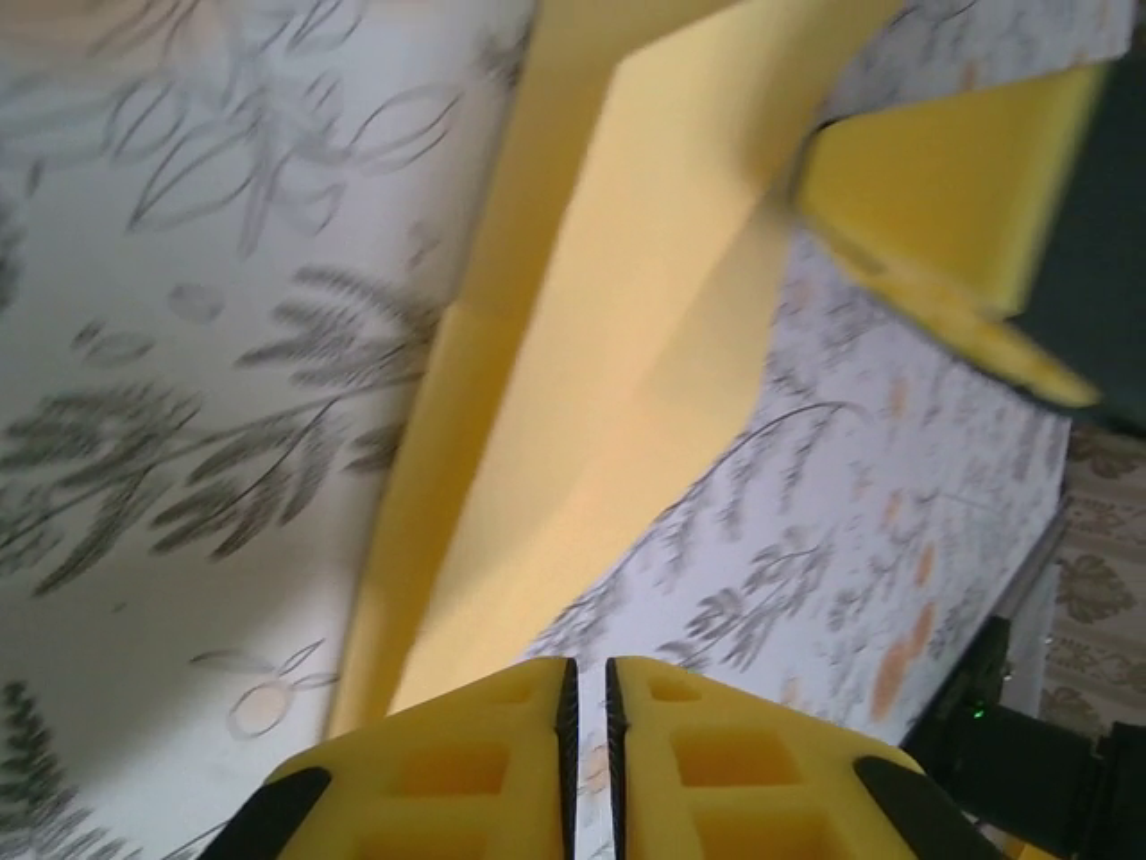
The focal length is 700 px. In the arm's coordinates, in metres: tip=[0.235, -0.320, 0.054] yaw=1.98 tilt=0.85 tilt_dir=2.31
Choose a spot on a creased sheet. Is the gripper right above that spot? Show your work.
Creased sheet: at (609, 359)
Where the gripper would land: (429, 604)
Offset right in the picture ≈ 0.043 m
Offset up in the picture ≈ 0.038 m
Picture right, in the arm's axes = (cos(yaw), sin(yaw)) = (cos(1.98), sin(1.98)) = (-0.398, 0.917)
Picture up, in the arm's axes = (-sin(yaw), cos(yaw)) = (-0.917, -0.398)
Move = offset right × picture right + offset up × picture up = 0.043 × (-0.398, 0.917) + 0.038 × (-0.917, -0.398) = (-0.052, 0.024) m
New position = tip + move = (0.235, -0.320) + (-0.052, 0.024) = (0.183, -0.296) m
Length of the move = √((-0.052)² + 0.024²) = 0.057 m
Lined up (within 0.02 m)? 0.057 ≥ 0.02, so no
